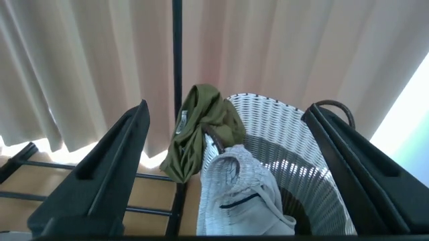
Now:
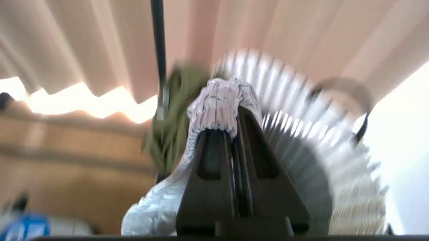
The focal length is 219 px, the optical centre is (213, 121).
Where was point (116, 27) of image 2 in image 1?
[138, 88]
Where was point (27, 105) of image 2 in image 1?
[49, 156]
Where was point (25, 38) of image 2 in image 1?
[63, 99]
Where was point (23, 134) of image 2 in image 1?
[40, 184]
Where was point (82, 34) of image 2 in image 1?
[110, 94]
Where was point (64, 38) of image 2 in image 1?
[94, 98]
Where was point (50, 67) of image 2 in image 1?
[77, 124]
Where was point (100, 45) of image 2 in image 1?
[123, 103]
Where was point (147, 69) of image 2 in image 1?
[160, 124]
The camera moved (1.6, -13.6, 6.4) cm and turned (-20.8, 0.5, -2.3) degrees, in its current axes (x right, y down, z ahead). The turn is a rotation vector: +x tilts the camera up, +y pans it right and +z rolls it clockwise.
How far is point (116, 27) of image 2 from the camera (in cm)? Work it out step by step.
Same point in image 1: (138, 88)
Lens distortion: small
Corrected for the turn = (138, 88) rotated by (20.8, -0.5, 2.3) degrees = (129, -6)
Shift in y = -6 - 27 = -33 px
Pixels from centre = -6 - 121 = -127 px
Depth = (focal length * move down - pixels from centre * move ahead) / shift = (219 * (-13.6) - (-127) * 6.4) / (-33) = (-2978.4 - (-812.8)) / (-33) = -2165.6 / (-33) = 65.6 cm
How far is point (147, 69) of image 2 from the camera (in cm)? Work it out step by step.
Same point in image 1: (160, 124)
Lens distortion: small
Corrected for the turn = (160, 124) rotated by (20.8, -0.5, 2.3) degrees = (156, 39)
Shift in y = 39 - 69 = -30 px
Pixels from centre = 39 - 121 = -82 px
Depth = (focal length * move down - pixels from centre * move ahead) / shift = (219 * (-13.6) - (-82) * 6.4) / (-30) = (-2978.4 - (-524.8)) / (-30) = -2453.6 / (-30) = 81.8 cm
